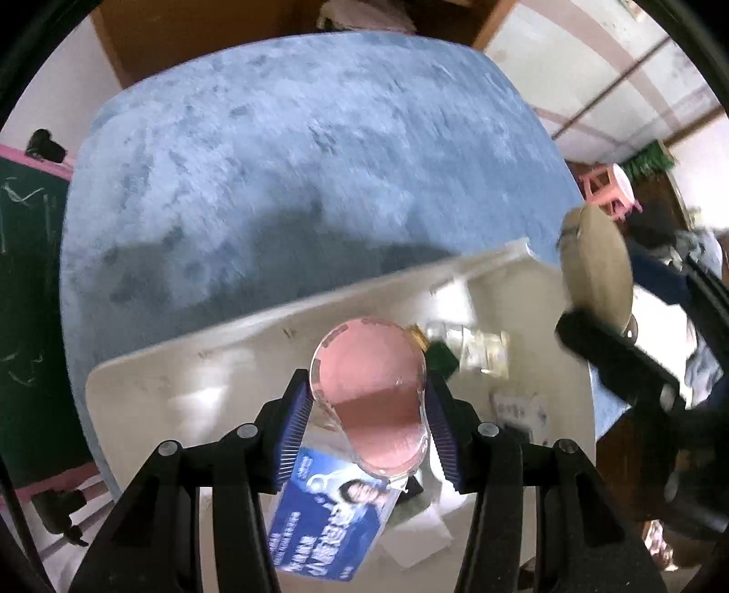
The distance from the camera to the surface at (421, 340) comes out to 18.5 cm.
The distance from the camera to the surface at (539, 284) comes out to 18.0 cm.
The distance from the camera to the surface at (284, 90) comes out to 23.3 cm.
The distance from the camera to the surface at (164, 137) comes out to 20.1 cm.
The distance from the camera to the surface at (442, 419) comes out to 8.6 cm.
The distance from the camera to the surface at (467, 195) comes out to 25.0 cm.
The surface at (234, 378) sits 18.9 cm from the camera.
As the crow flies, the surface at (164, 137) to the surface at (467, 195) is 32.8 cm.
